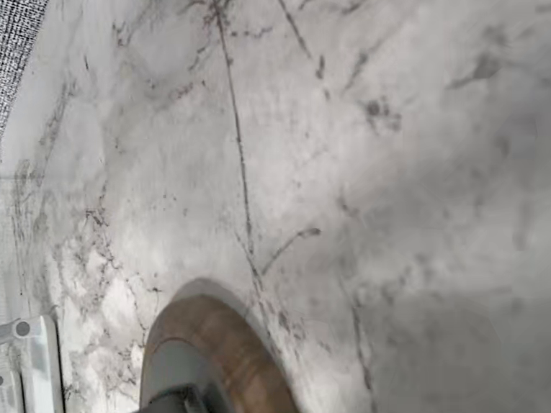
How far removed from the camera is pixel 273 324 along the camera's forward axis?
0.407ft

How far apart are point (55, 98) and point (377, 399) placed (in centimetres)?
28.5

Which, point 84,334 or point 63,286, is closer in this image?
point 84,334

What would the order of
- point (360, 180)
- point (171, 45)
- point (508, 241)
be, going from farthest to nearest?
point (171, 45), point (360, 180), point (508, 241)

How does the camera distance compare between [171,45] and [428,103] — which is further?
[171,45]

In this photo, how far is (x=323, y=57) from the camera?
10.9cm

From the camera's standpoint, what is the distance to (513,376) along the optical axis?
7.7 cm

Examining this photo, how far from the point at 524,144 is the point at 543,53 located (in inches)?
0.46

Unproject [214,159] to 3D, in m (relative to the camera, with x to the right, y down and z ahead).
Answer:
(-0.019, -0.013, 0.147)

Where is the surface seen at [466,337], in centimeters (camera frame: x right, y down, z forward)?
(3.1, 2.0, 8.3)

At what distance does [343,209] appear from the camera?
104 millimetres

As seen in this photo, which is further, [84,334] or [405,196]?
[84,334]

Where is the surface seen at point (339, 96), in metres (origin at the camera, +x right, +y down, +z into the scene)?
(0.013, -0.021, 0.105)

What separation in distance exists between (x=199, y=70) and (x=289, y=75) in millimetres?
46

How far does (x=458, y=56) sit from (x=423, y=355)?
0.048 m

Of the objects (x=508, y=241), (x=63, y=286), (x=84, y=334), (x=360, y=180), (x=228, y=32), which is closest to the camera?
(x=508, y=241)

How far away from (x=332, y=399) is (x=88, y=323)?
19.4 cm

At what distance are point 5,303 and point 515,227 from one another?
0.562 metres

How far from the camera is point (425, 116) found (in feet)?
0.290

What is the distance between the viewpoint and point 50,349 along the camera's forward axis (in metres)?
0.311

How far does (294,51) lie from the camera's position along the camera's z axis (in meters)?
0.116

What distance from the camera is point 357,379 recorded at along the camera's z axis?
0.102 m

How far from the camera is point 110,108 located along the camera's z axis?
0.220 metres
